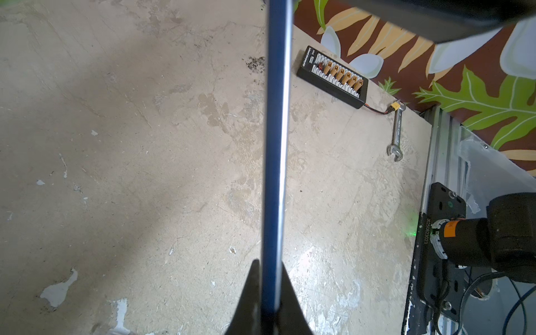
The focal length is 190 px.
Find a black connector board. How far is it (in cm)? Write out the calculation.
Position in the image: (339, 80)
Edges: (302, 60), (366, 95)
Span in pixels = √((366 − 302)² + (95 − 60)²) = 73 px
Real span ≈ 14.2 cm
Distance from the camera = focal length × real span ÷ span in pixels = 190 × 14.2 ÷ 73 = 37.0 cm
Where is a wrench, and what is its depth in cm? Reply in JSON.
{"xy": [393, 149], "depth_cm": 36.1}
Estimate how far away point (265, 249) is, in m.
0.06
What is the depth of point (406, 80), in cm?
44.5
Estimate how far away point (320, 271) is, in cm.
25.4
